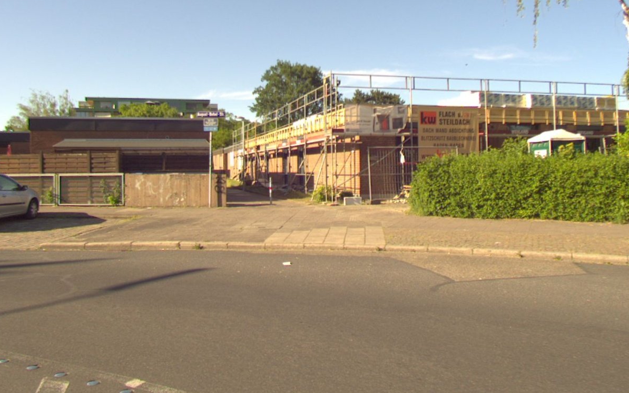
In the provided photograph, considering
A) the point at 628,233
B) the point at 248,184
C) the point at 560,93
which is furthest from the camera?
the point at 248,184

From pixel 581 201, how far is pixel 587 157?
1.07 m

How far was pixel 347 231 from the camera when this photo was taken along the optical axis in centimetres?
1126

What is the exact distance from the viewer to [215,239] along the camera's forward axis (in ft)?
35.1

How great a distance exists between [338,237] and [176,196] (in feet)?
30.5

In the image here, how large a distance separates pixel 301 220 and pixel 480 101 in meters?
11.8

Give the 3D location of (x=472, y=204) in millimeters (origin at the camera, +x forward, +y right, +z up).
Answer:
(13770, 4070, -203)

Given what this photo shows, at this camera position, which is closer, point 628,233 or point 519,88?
point 628,233

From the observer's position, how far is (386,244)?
9.83 meters

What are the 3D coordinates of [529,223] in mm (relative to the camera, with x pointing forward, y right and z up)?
(11818, 4712, -562)

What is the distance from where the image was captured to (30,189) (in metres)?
15.6

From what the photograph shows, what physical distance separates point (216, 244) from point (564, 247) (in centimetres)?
627

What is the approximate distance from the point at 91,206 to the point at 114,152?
2684mm

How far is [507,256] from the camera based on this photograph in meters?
8.45

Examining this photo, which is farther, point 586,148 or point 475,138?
point 475,138

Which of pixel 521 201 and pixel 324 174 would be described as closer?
pixel 521 201

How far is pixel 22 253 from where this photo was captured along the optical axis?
31.6ft

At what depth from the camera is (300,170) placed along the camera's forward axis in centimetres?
2821

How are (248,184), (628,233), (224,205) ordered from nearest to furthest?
(628,233) → (224,205) → (248,184)

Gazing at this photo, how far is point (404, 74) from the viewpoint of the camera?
18805 mm

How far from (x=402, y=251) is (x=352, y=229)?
234 cm

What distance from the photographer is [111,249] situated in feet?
33.4

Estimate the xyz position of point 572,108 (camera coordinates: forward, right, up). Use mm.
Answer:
(22107, 10684, 3592)
